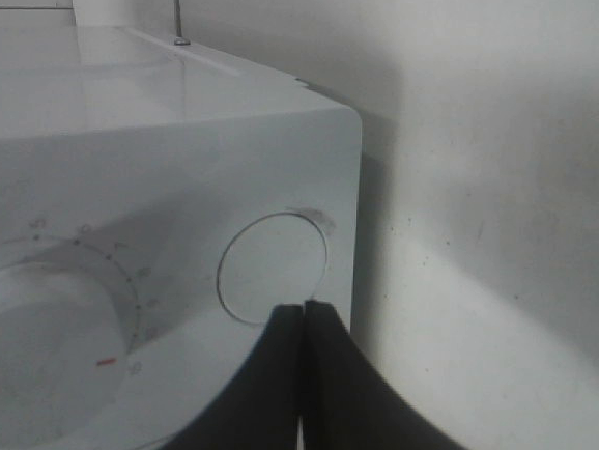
Does the round door button at 272,268 or the spot at pixel 175,173 sit farther from the camera? Tell me briefly. Answer: The round door button at 272,268 is deeper.
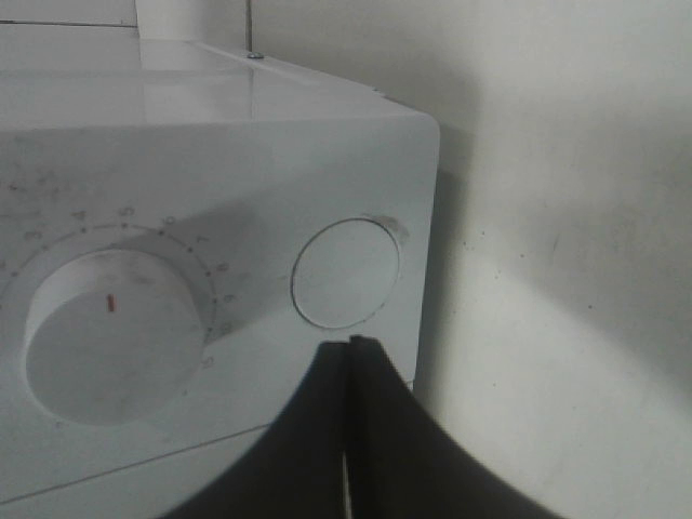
Does the button at 346,274 or the spot at pixel 65,281 sit farther from the camera? Tell me briefly. Answer: The button at 346,274 is deeper.
